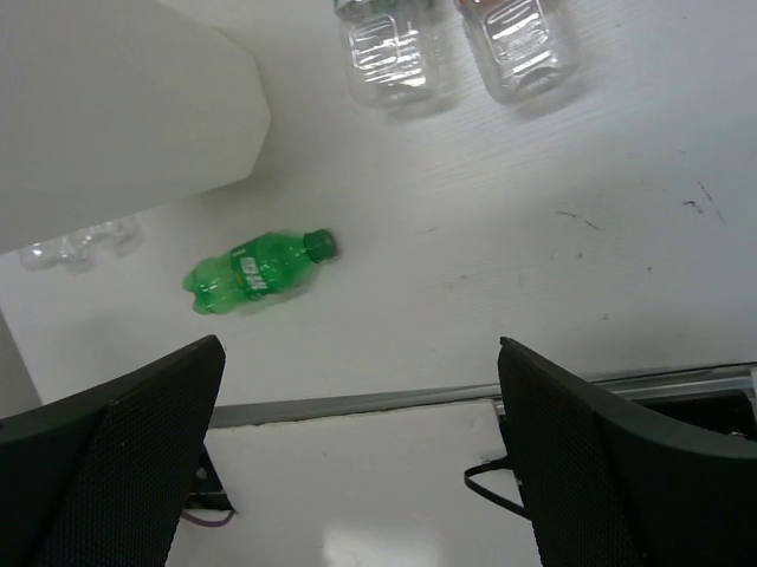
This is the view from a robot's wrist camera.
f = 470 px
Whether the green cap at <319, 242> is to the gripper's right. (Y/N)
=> N
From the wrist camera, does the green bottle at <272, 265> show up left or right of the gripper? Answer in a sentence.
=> Measured against the claw, the green bottle at <272, 265> lies left.
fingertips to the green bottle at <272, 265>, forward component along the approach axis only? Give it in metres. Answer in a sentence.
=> In the pointing direction, the distance still to close between the jaws and the green bottle at <272, 265> is 0.220 m.
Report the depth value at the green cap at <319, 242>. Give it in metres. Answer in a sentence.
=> The z-distance from the camera to the green cap at <319, 242> is 0.447 m.
